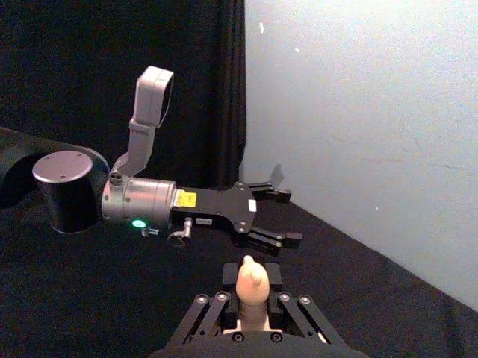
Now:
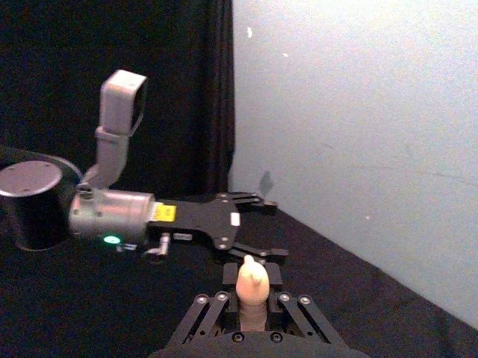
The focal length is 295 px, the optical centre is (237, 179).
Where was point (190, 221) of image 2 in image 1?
[210, 207]
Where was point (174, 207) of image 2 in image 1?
[195, 194]
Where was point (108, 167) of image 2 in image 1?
[137, 156]
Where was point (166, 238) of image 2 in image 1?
[189, 222]
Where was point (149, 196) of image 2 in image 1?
[172, 184]
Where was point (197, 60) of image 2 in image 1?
[209, 55]
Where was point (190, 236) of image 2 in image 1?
[210, 221]
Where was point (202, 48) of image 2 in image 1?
[214, 44]
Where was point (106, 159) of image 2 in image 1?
[135, 149]
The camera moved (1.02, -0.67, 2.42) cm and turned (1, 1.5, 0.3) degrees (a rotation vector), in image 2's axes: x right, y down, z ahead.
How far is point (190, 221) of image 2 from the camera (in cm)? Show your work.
In image 1: (210, 207)
Lens distortion: small
Corrected for the turn = (210, 207) rotated by (-1, -1.5, -0.3) degrees = (202, 212)
Parallax in x = 202 - 190 = 12 px
Pixels from centre = 202 - 237 = -35 px
Depth = (focal length * move right - pixels from centre * move ahead) / parallax = (295 * 1.02 - (-35) * 2.42) / 12 = (300.9 - (-84.7)) / 12 = 385.6 / 12 = 32.1 cm
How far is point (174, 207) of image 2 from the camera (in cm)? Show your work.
In image 1: (195, 194)
Lens distortion: small
Corrected for the turn = (195, 194) rotated by (-1, -1.5, -0.3) degrees = (187, 199)
Parallax in x = 187 - 174 = 13 px
Pixels from centre = 187 - 237 = -50 px
Depth = (focal length * move right - pixels from centre * move ahead) / parallax = (295 * 1.02 - (-50) * 2.42) / 13 = (300.9 - (-121)) / 13 = 421.9 / 13 = 32.5 cm
